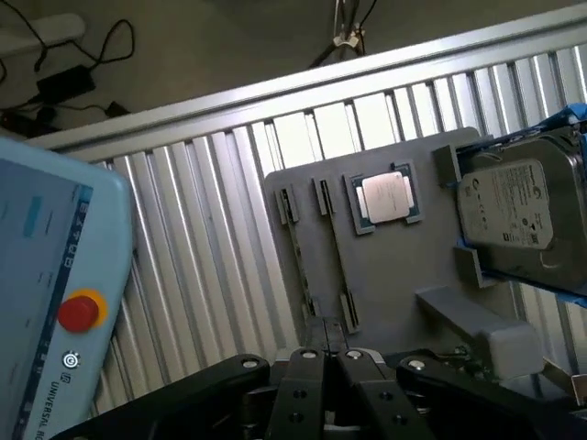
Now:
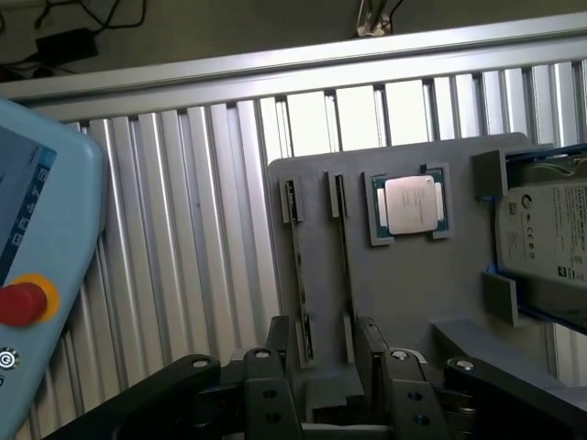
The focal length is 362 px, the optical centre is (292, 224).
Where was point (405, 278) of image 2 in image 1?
[389, 258]
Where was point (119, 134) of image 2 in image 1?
[139, 166]
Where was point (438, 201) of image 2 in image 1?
[408, 191]
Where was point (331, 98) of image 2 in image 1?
[310, 116]
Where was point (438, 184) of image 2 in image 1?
[406, 178]
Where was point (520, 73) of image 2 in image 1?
[465, 77]
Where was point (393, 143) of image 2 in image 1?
[366, 147]
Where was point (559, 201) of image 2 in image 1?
[496, 181]
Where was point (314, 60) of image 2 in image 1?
[292, 87]
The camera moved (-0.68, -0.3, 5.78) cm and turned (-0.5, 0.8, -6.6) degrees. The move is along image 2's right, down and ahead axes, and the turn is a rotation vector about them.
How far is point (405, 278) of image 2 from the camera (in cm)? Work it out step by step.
Same point in image 1: (389, 258)
Lens distortion: small
Without the rotation = (389, 258) rotated by (0.5, -0.8, 6.6) degrees = (379, 265)
Parallax in x = 379 - 405 = -26 px
Pixels from centre = 379 - 292 = 87 px
Depth = (focal length * move right - pixels from centre * move ahead) / parallax = (362 * (-0.68) - 87 * 5.78) / (-26) = (-246.16 - 502.86) / (-26) = -749.02 / (-26) = 28.8 cm
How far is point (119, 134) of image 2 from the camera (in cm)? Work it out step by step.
Same point in image 1: (139, 166)
Lens distortion: small
Without the rotation = (139, 166) rotated by (0.5, -0.8, 6.6) degrees = (141, 145)
Parallax in x = 141 - 119 = 22 px
Pixels from centre = 141 - 292 = -151 px
Depth = (focal length * move right - pixels from centre * move ahead) / parallax = (362 * (-0.68) - (-151) * 5.78) / 22 = (-246.16 - (-872.78)) / 22 = 626.62 / 22 = 28.5 cm
